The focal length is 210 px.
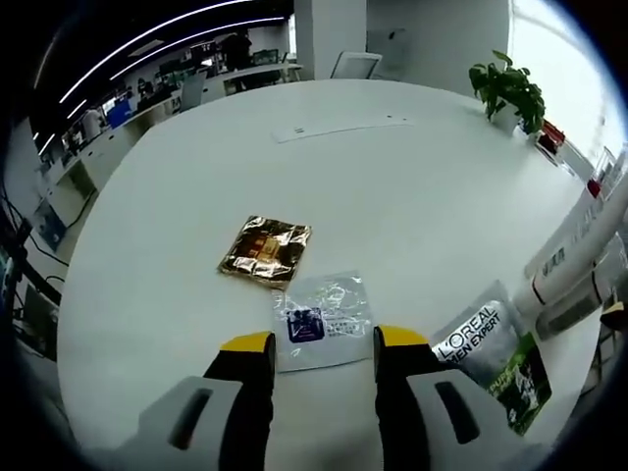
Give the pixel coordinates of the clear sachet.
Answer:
[321,319]

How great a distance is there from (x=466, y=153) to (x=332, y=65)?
8.397 ft

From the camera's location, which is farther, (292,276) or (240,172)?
(240,172)

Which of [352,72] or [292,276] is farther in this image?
[352,72]

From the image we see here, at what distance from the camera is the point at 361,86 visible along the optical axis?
2.011ft

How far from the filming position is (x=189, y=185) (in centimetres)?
23.6

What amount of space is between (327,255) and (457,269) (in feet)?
0.38

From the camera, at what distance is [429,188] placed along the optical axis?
0.706ft

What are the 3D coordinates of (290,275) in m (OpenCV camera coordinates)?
(-0.021, 0.030, 0.151)

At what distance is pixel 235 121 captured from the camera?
38.7 centimetres

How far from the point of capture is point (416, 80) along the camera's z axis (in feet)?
6.46

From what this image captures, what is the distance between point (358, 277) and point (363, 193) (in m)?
0.10

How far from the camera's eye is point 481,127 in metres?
0.43

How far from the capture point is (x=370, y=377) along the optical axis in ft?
0.34

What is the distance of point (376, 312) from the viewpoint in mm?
132

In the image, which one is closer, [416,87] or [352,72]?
[416,87]

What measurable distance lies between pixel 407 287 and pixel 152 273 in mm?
230

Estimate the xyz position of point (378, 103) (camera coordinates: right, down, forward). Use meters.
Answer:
(0.155, -0.341, 0.447)
